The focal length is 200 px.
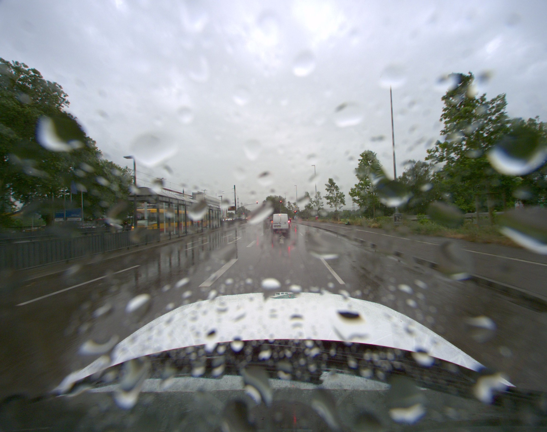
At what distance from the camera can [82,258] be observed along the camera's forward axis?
7.24 meters

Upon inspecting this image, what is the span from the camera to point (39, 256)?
580 cm

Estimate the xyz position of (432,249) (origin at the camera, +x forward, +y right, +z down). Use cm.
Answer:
(761, 576, 126)

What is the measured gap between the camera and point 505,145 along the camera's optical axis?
8.62 meters

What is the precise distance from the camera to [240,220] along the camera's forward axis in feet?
165

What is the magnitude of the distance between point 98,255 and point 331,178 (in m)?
33.7

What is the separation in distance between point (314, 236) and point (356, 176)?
22.2 metres

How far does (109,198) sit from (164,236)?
127 feet

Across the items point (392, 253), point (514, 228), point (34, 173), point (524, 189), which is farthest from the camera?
point (524, 189)

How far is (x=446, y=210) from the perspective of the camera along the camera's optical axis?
5457cm

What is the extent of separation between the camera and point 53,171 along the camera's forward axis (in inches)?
909

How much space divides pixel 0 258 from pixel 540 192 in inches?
1896

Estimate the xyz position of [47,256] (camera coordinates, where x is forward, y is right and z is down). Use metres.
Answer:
(6.01, -6.75, 1.22)

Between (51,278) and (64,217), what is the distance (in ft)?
116

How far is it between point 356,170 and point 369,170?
50.1 inches

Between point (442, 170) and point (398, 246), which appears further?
point (442, 170)

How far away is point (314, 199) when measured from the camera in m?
48.9

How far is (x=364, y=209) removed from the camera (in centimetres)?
7382

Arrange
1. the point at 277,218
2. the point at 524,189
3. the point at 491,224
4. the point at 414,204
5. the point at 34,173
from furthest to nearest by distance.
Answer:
1. the point at 414,204
2. the point at 524,189
3. the point at 34,173
4. the point at 277,218
5. the point at 491,224

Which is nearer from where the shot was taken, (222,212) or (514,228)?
(514,228)

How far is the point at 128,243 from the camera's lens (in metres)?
9.57

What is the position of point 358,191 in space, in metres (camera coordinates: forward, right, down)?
(22.24, 8.77, -2.55)

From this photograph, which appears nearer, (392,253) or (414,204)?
(392,253)
